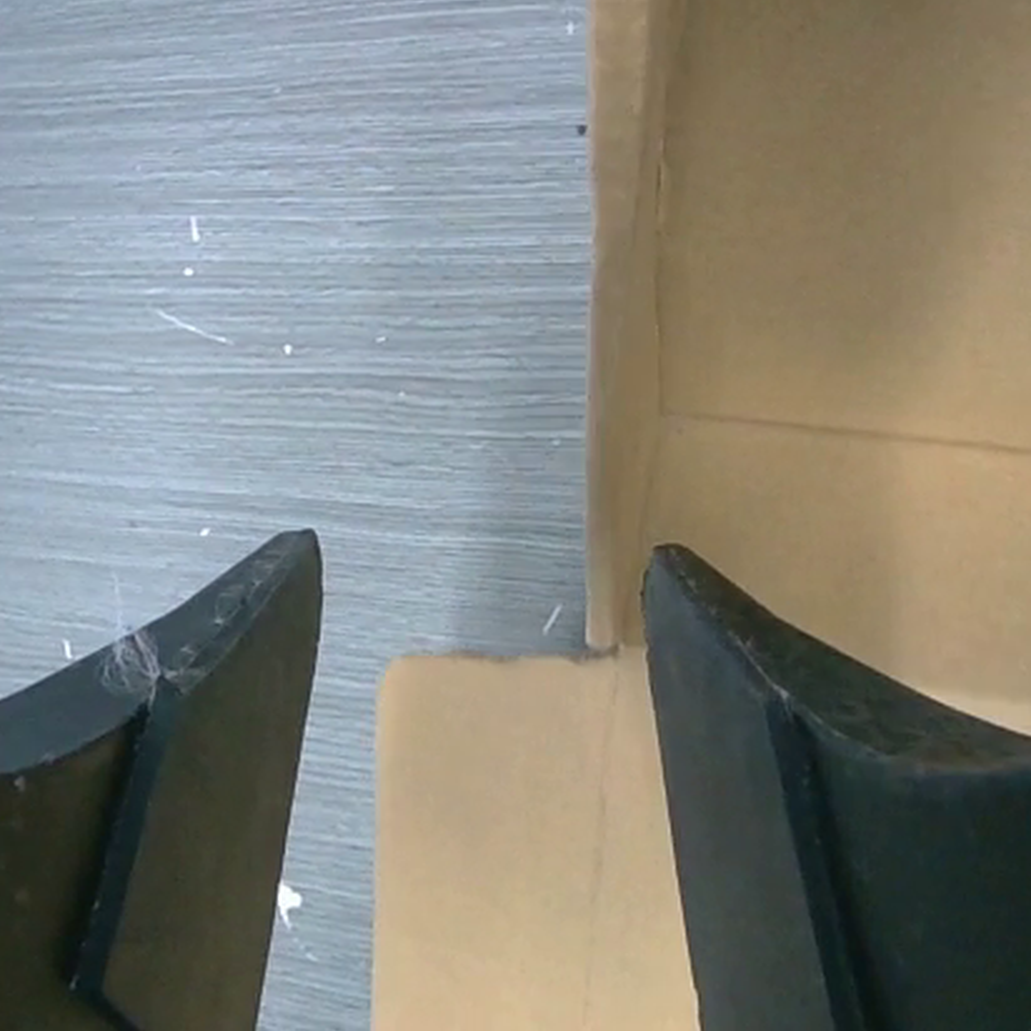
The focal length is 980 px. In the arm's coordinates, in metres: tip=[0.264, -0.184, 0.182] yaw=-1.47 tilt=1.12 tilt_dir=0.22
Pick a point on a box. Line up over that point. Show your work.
Box: pixel (1017, 284)
Going straight down, the gripper lands at: (606, 609)
Gap right in the picture ~ 0.110 m
Gap up in the picture ~ 0.074 m
Picture right, in the arm's axes = (cos(yaw), sin(yaw)) = (cos(-1.47), sin(-1.47)) = (0.101, -0.995)
Picture up, in the arm's axes = (-sin(yaw), cos(yaw)) = (0.995, 0.101)
Move = gap right * picture right + gap up * picture up = 0.110 * (0.101, -0.995) + 0.074 * (0.995, 0.101) = (0.085, -0.102) m
Target = tip + move = (0.264, -0.184) + (0.085, -0.102) = (0.349, -0.286) m
Length of the move = sqrt(0.085**2 + (-0.102)**2) = 0.133 m
Lined up to begin with (within 0.02 m)? 0.133 >= 0.02, so no
